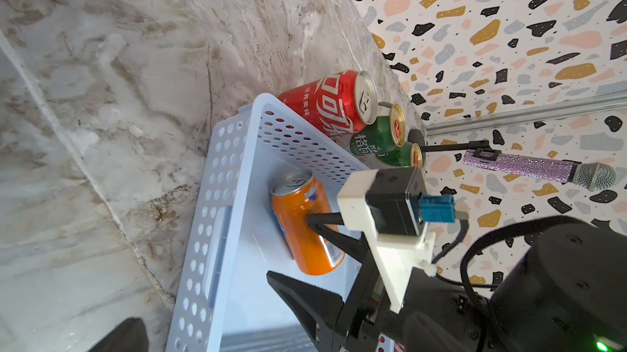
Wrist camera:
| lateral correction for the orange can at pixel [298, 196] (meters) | right: 0.026 |
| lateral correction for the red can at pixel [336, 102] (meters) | right: 0.064 |
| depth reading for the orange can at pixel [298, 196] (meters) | 0.288 |
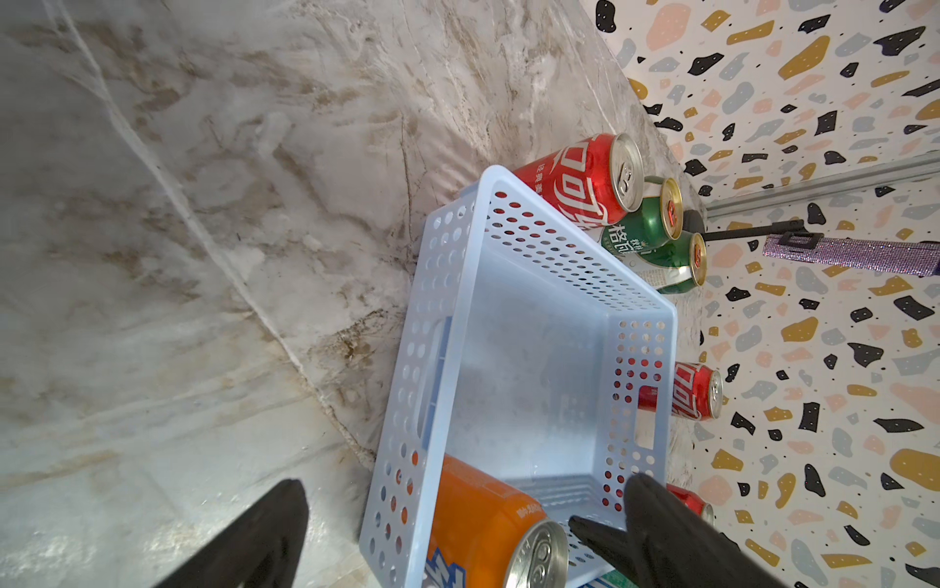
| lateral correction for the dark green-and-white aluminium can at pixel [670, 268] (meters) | right: 0.214 |
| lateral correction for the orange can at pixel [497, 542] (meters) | right: 0.017 |
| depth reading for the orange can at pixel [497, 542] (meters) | 0.164 |
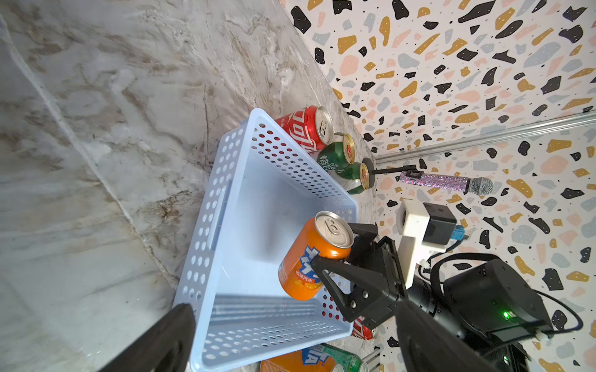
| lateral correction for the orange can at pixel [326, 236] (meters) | right: 0.036 |
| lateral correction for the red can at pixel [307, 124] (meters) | right: 0.019 |
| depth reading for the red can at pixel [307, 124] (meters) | 0.292 |
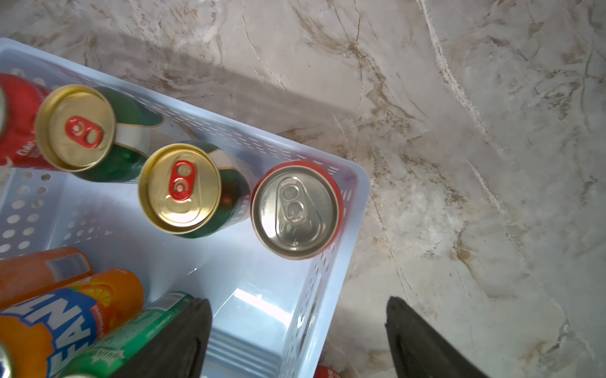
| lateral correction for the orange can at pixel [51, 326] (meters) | left: 0.183 |
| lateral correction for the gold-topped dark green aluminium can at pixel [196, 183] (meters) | left: 0.065 |
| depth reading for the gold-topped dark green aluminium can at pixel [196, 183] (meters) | 0.135 |
